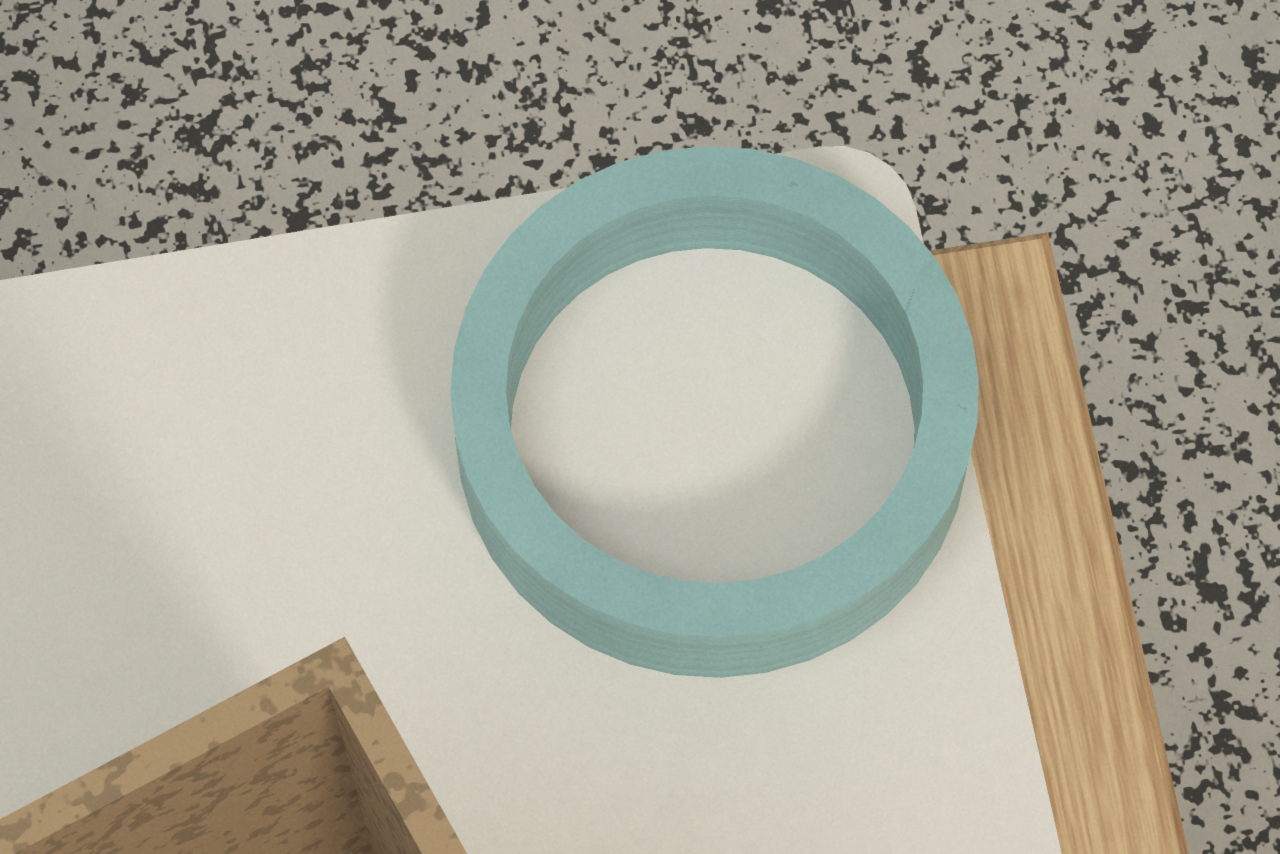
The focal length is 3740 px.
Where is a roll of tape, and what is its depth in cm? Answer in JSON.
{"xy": [728, 217], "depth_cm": 70.3}
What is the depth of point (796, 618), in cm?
66.5
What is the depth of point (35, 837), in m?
0.500
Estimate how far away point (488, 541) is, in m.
0.687
